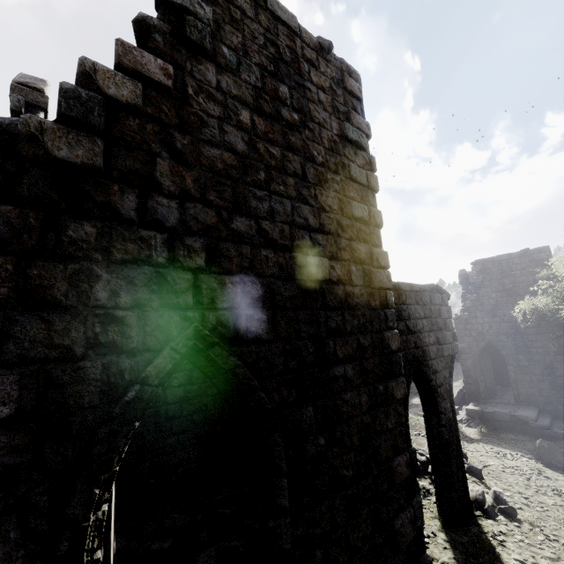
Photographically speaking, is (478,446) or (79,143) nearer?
(79,143)

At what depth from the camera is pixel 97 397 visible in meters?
2.36

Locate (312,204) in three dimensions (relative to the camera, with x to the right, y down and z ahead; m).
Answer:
(0.49, -1.27, 4.58)

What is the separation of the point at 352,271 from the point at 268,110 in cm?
292

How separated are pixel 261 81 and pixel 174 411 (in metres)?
8.05

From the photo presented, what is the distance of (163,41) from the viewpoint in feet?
11.1

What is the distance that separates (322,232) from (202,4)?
11.4 ft

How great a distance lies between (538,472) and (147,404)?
1537 centimetres

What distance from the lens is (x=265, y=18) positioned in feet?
15.4

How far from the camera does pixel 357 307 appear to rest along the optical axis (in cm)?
484

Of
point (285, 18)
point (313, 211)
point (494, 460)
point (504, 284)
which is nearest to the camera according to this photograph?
point (313, 211)

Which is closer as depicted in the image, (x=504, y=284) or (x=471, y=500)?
(x=471, y=500)

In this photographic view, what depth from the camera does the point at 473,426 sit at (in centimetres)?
1709

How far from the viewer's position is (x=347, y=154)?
553 cm

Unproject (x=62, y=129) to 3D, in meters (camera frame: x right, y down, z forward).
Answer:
(-1.95, -1.35, 2.50)

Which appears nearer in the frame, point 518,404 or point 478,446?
point 478,446

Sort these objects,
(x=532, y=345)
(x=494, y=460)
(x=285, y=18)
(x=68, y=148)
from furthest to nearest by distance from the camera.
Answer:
(x=532, y=345)
(x=494, y=460)
(x=285, y=18)
(x=68, y=148)

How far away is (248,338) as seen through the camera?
133 inches

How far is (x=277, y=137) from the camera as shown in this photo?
434 cm

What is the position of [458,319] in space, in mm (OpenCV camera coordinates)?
(13040, 2764, 20812)

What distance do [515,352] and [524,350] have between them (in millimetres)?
517

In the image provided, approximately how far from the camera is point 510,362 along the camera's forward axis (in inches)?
727

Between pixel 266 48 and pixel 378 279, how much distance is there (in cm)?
434
